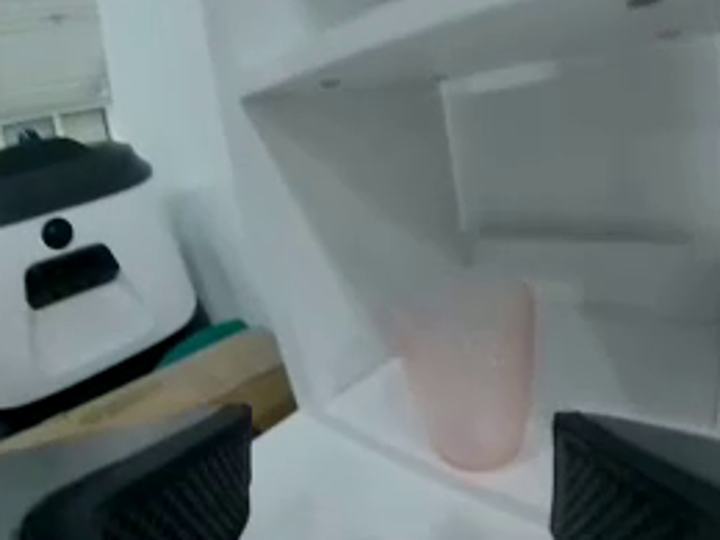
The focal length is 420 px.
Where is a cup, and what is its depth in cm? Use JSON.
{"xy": [469, 375], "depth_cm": 21.5}
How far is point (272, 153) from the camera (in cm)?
27.0
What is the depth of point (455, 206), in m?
0.433
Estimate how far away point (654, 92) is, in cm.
30.3
